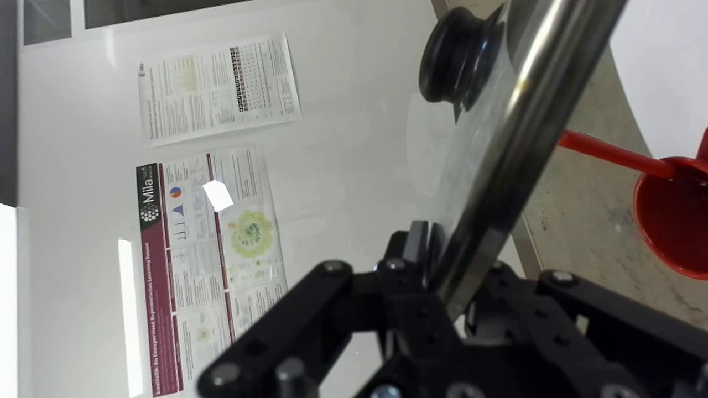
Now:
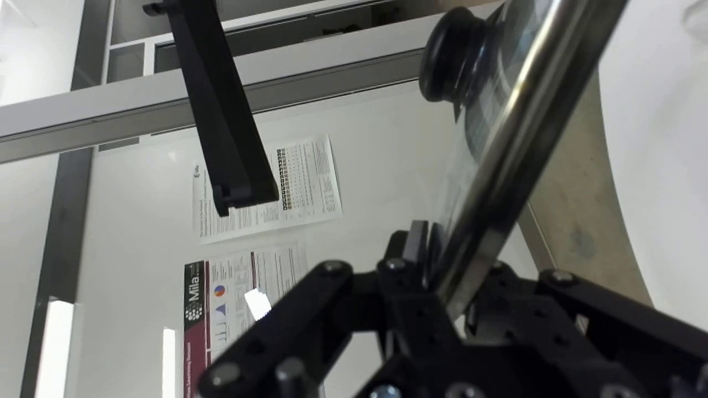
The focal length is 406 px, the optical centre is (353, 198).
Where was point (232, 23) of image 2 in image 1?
out of view
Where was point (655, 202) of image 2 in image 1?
out of view
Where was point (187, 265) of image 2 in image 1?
[138, 168]
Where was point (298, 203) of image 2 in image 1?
[255, 105]
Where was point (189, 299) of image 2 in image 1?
[144, 201]
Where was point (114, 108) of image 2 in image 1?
out of view
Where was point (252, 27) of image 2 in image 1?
out of view
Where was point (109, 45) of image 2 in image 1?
out of view
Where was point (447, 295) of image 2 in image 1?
on the gripper
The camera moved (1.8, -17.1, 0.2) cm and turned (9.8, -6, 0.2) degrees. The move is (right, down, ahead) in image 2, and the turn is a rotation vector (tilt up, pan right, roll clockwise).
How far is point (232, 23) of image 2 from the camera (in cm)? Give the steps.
Match in image 1: out of view, so can't triangulate
Depth by eye ≈ 342.7 cm
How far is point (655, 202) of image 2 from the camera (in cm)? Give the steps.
Match in image 1: out of view, so can't triangulate
Depth by eye ≈ 38.8 cm
